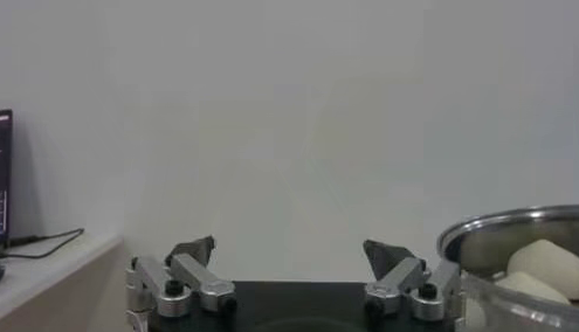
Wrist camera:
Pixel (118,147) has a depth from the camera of 69.8 cm.
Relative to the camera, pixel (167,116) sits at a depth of 68.6 cm.
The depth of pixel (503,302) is 28.1 cm.
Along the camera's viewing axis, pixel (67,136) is 70.2 cm out.
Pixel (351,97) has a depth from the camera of 66.0 cm.
